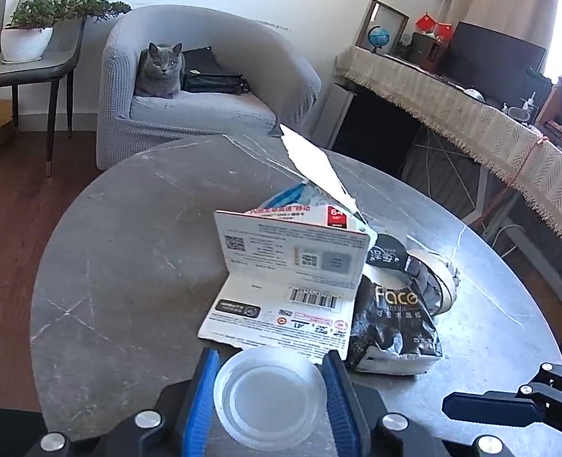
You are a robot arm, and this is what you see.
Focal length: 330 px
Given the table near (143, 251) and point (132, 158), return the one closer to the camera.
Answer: The table near (143, 251) is in front.
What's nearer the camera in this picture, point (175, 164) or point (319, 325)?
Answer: It's point (319, 325).
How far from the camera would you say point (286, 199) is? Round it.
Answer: Its depth is about 23 cm.
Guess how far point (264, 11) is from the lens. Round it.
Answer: Depth: 135 cm.
